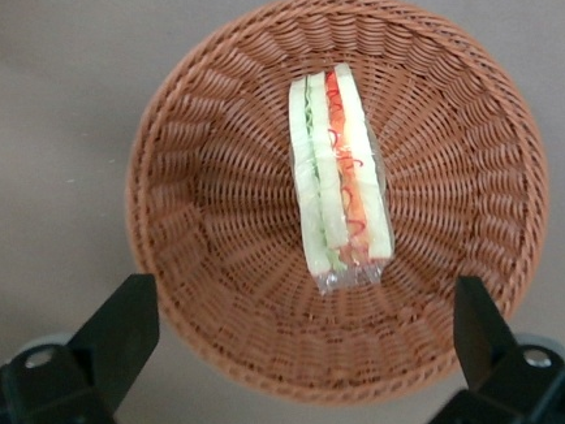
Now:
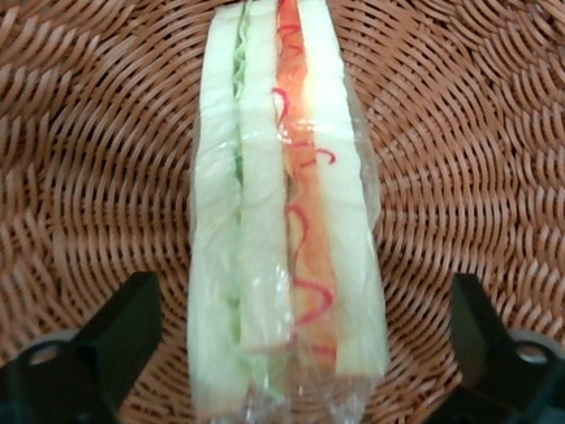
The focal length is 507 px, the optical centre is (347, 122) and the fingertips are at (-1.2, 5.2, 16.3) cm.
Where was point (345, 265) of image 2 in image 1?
[370, 211]
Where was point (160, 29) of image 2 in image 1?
[258, 94]
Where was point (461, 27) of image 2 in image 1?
[433, 79]
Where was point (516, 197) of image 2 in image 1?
[476, 177]
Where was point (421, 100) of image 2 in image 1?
[412, 124]
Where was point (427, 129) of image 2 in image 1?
[417, 140]
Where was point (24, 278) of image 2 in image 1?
[192, 241]
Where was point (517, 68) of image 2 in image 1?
[467, 101]
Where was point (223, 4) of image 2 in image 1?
[293, 77]
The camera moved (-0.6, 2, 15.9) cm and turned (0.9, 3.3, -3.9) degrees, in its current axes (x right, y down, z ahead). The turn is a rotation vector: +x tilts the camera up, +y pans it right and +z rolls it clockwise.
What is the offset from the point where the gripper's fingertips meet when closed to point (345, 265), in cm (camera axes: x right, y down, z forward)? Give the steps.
In image 1: (370, 211)
Lens distortion: small
Corrected for the turn = (370, 211) rotated by (-0.9, -3.3, 3.9) degrees = (334, 220)
Disparity in y = 220 - 265 = -45 px
Pixels from centre = 220 - 122 = 98 px
Depth = (focal length * move down - pixels from centre * move ahead) / disparity = (507 * 2 - 98 * 15.9) / (-45) = (1014 - 1558.2) / (-45) = -544.2 / (-45) = 12.1 cm
Right of the camera = (x - centre x) * depth / focal length = (345 - 347) * 12.1 / 507 = 0.0 cm
Down from the camera = (y - centre y) * depth / focal length = (265 - 122) * 12.1 / 507 = 3.4 cm
From the fingertips = (right, down, depth) - fingertips = (0.0, 3.4, 12.1) - (-1.2, 5.2, 16.3) = (1.2, -1.8, -4.2) cm
If I closed now, would that point be between the fingertips? no
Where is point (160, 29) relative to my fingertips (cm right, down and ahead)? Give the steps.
In image 1: (258, 94)
Lens distortion: small
Corrected for the turn = (258, 94) rotated by (-0.9, -3.3, 3.9) degrees = (230, 95)
Disparity in x = 230 - 160 = 70 px
Pixels from centre = 230 - 347 = -117 px
Depth = (focal length * move right - pixels from centre * move ahead) / disparity = (507 * (-0.6) - (-117) * 15.9) / 70 = (-304.2 - (-1860.3)) / 70 = 1556.1 / 70 = 22.2 cm
Right of the camera = (x - centre x) * depth / focal length = (160 - 347) * 22.2 / 507 = -8.2 cm
Down from the camera = (y - centre y) * depth / focal length = (29 - 122) * 22.2 / 507 = -4.1 cm
From the fingertips = (right, down, depth) - fingertips = (-8.2, -4.1, 22.2) - (-1.2, 5.2, 16.3) = (-7.0, -9.3, 5.9) cm
If I closed now, would that point be between the fingertips? no
